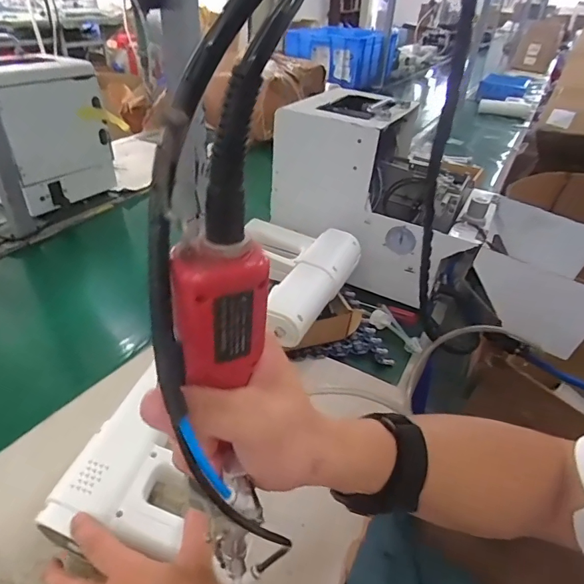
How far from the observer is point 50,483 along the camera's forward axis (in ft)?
1.430

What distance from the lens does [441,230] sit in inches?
24.79

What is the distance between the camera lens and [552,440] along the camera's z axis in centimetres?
33.2

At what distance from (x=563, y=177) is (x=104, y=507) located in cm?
184.0

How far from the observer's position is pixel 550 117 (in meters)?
1.923

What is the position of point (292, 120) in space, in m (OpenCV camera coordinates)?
(0.000, -0.257, 0.642)

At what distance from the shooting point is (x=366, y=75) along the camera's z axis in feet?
7.625

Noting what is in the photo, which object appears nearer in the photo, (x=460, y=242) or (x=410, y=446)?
(x=410, y=446)

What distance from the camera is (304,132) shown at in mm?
645

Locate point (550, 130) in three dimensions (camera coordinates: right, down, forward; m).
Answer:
(1.078, -0.676, 1.780)

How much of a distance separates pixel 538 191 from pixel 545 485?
161.8cm

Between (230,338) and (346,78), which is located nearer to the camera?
(230,338)

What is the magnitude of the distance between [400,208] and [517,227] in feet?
0.695

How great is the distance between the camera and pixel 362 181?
64.5 cm

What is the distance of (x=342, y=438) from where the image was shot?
25.9 centimetres

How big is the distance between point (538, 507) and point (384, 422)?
14.8 cm

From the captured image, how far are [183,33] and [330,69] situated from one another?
6.071 feet

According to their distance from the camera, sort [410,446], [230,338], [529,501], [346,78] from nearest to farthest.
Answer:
1. [230,338]
2. [410,446]
3. [529,501]
4. [346,78]

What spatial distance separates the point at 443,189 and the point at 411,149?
0.858 metres

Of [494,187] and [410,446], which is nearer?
[410,446]

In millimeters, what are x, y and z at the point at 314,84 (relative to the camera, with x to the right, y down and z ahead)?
(81, -749, 1543)

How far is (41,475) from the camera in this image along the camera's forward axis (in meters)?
0.440

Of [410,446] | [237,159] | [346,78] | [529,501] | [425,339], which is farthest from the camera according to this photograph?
[346,78]
